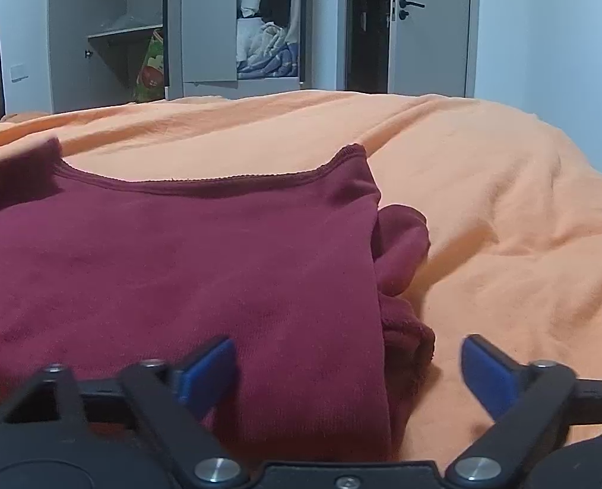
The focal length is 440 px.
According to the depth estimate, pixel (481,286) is 0.2 m from the camera.
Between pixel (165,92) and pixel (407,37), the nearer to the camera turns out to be pixel (407,37).
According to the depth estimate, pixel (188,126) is 0.6 m from the camera.
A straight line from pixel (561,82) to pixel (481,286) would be 2.3 m long.
